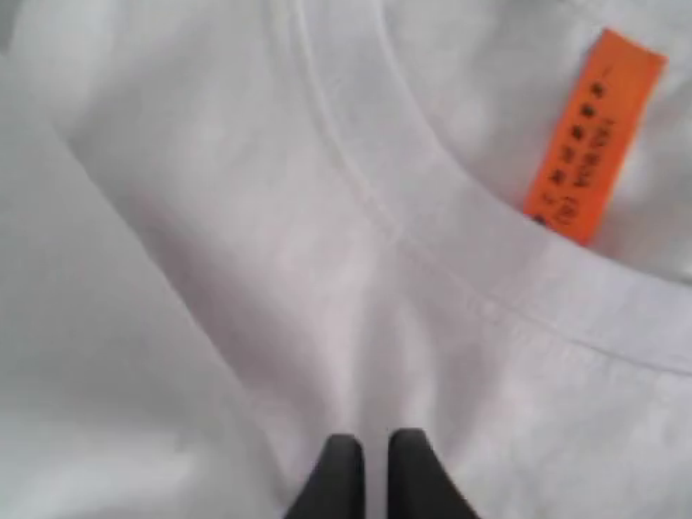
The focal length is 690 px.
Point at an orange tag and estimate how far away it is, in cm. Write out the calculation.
Position in the image: (597, 137)
Endpoints: (554, 230), (634, 42)
Size in the image = √((634 − 554)² + (230 − 42)²) = 204 px
True size ≈ 4.4 cm
Distance = focal length × true size ÷ size in the image = 690 × 4.4 ÷ 204 = 14.9 cm
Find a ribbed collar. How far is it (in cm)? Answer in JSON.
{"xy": [501, 251], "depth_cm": 14.8}
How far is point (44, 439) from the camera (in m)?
0.140
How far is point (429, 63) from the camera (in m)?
0.152
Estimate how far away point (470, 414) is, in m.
0.144
